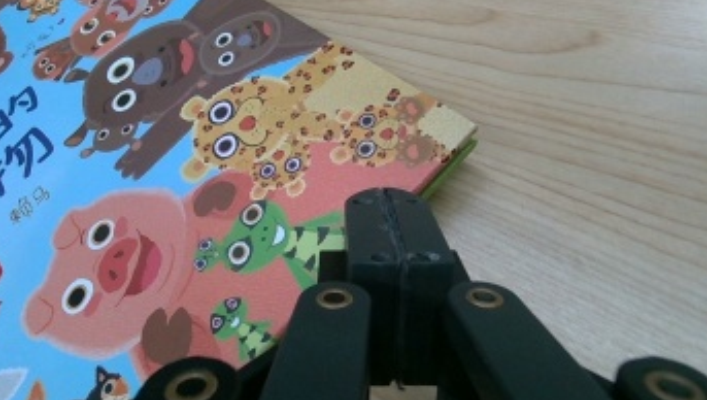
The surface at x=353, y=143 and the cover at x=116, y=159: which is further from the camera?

the cover at x=116, y=159

